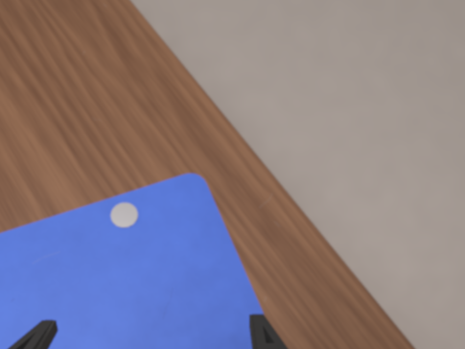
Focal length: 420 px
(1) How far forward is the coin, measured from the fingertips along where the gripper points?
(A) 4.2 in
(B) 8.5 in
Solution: B
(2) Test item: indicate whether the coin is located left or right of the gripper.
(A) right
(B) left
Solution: B
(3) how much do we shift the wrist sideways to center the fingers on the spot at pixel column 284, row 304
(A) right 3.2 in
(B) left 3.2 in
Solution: A
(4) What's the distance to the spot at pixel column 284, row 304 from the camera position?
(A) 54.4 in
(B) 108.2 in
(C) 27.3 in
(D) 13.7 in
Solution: D
